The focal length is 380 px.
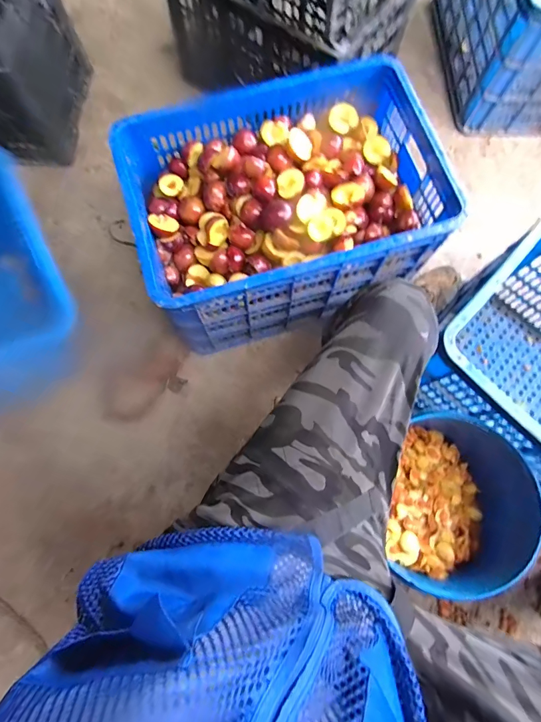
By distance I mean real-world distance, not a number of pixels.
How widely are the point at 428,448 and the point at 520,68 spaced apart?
98.8 cm

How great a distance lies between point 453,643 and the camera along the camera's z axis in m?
0.40

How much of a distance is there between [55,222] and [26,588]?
2.834ft

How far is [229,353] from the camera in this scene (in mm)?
853

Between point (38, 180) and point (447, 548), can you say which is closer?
point (447, 548)

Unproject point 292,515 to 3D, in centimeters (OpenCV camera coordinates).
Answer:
(2.4, 16.9, 41.5)

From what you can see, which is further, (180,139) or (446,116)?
(446,116)

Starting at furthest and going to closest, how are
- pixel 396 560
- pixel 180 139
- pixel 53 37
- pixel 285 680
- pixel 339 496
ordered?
pixel 53 37
pixel 180 139
pixel 396 560
pixel 339 496
pixel 285 680

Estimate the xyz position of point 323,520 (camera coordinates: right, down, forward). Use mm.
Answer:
(59, 177, 421)

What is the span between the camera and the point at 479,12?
0.97 metres

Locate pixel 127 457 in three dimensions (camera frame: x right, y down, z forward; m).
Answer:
(-0.296, 0.199, 0.784)

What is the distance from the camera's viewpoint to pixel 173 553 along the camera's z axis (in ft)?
1.33

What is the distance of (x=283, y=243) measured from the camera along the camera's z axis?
0.68 m

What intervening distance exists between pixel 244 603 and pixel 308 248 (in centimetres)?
57.8

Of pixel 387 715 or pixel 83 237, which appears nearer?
pixel 387 715

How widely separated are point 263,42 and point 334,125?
12.73 inches

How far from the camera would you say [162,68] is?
3.711 ft

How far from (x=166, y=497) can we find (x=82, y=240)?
0.71 meters

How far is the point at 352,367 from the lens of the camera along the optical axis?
0.41 m

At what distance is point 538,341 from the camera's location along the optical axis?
891mm

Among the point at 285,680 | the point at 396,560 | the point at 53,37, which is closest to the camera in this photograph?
the point at 285,680

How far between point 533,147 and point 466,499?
1002 millimetres

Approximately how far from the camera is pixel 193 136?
2.379ft
